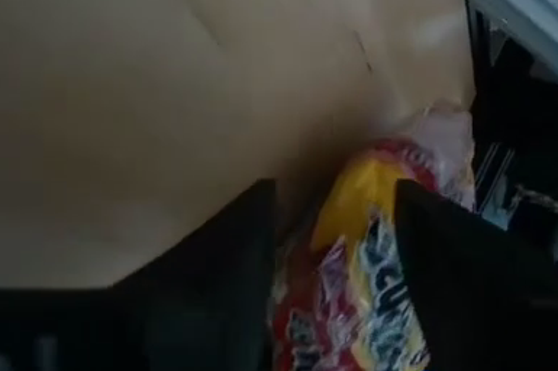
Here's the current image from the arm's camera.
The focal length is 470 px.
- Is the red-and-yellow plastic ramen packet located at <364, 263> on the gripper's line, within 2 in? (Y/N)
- Y.
